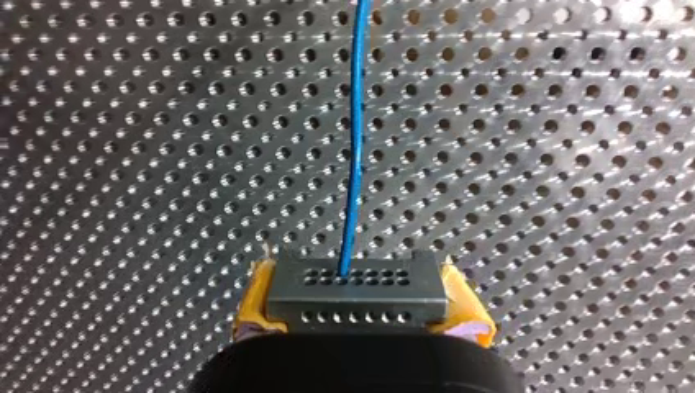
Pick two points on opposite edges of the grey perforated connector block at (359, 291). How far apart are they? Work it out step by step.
Actual size ≈ 4.3 cm
Edge pixels: (269, 291), (445, 291)
Apparent size = 445 - 269 = 176 px
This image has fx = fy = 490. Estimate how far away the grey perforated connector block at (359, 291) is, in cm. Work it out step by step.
Depth = focal length · actual size / apparent size = 490 · 4.3 / 176 = 12.0 cm
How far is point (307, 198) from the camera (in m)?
0.33
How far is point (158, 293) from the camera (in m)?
0.38
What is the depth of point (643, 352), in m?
0.33
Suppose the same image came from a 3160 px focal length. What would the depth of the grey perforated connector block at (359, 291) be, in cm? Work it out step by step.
Depth = focal length · actual size / apparent size = 3160 · 4.3 / 176 = 77.2 cm
